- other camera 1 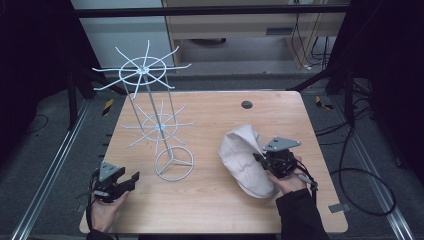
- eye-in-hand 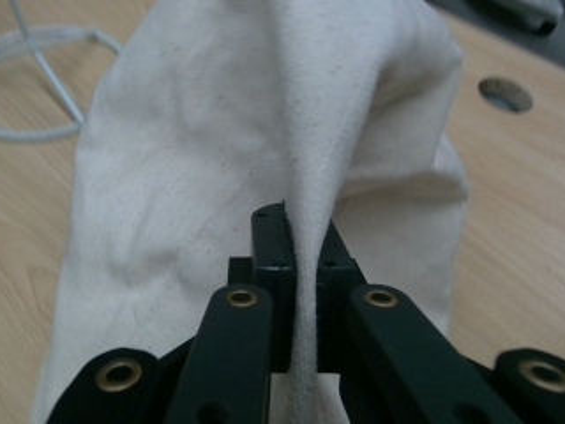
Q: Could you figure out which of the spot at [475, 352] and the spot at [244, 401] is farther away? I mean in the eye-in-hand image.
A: the spot at [475, 352]
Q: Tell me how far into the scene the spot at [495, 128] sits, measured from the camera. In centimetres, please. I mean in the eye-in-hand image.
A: 33.7 cm
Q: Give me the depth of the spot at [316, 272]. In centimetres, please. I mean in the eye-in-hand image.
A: 8.2 cm
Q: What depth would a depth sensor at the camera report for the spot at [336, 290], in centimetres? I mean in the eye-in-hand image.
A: 8.1 cm
